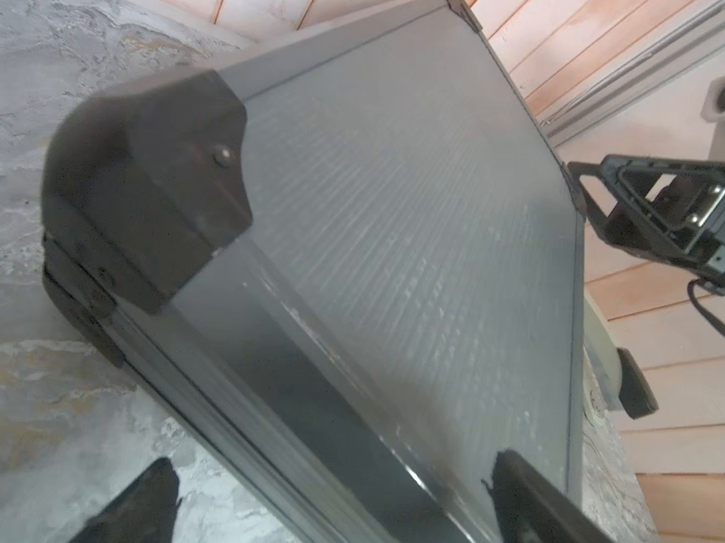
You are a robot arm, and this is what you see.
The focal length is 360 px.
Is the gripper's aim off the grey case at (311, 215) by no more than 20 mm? no
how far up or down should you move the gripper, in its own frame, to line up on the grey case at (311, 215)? 55 mm up
